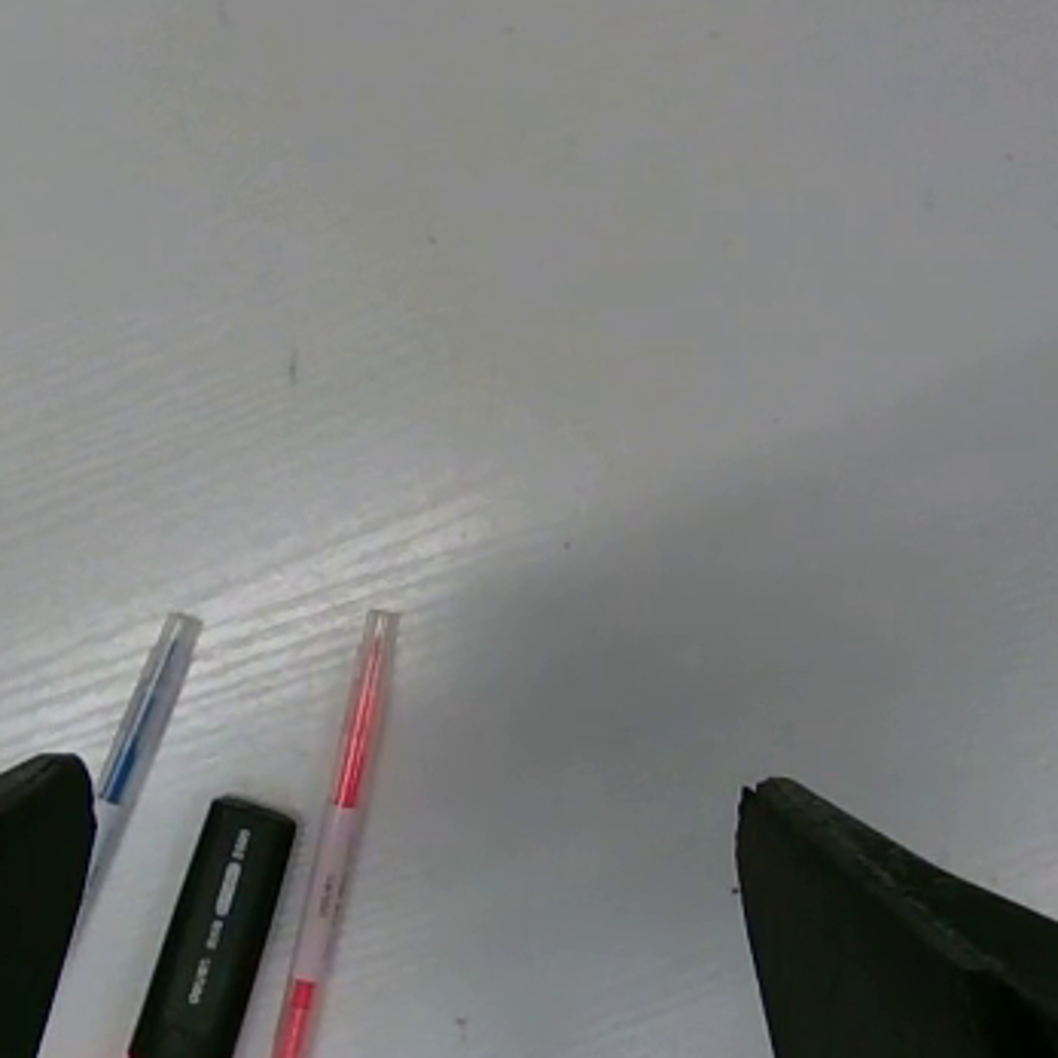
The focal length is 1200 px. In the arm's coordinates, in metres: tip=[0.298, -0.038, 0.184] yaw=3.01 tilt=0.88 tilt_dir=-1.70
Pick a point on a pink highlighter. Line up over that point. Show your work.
Pink highlighter: pixel (193, 1007)
Where the gripper would land: (443, 720)
Offset right in the image ≈ -0.065 m
Offset up in the image ≈ -0.075 m
Image right, in the arm's axes = (cos(yaw), sin(yaw)) = (cos(3.01), sin(3.01)) = (-0.991, 0.131)
Image up, in the arm's axes = (-sin(yaw), cos(yaw)) = (-0.131, -0.991)
Move = offset right × image right + offset up × image up = -0.065 × (-0.991, 0.131) + (-0.075) × (-0.131, -0.991) = (0.074, 0.066) m
New position = tip + move = (0.298, -0.038) + (0.074, 0.066) = (0.372, 0.028) m
Length of the move = √(0.074² + 0.066²) = 0.099 m
Lined up before moving (within 0.02 m)? 0.099 ≥ 0.02, so no
